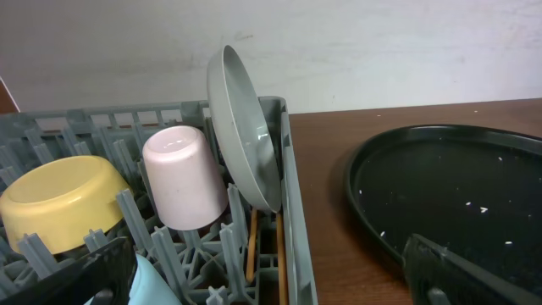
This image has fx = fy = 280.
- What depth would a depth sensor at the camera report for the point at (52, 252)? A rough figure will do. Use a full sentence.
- From the lens, the point at (52, 252) is about 25 cm away.
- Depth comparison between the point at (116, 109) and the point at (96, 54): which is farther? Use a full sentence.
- As for the point at (116, 109) and the point at (96, 54), the farther away is the point at (96, 54).
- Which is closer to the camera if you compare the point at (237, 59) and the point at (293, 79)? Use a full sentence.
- For the point at (237, 59) versus the point at (293, 79), closer to the camera is the point at (237, 59).
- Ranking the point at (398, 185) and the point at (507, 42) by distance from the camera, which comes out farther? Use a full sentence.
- In terms of distance to the camera, between the point at (398, 185) and the point at (507, 42) the larger belongs to the point at (507, 42).
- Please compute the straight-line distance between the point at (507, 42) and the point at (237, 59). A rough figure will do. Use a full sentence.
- distance from the point at (507, 42) to the point at (237, 59) is roughly 60 cm
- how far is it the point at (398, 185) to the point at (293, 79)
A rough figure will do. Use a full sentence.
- The distance from the point at (398, 185) to the point at (293, 79) is 32 cm.
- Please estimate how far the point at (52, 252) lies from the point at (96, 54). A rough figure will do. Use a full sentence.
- From the point at (52, 252) to the point at (96, 54) it is 45 cm.
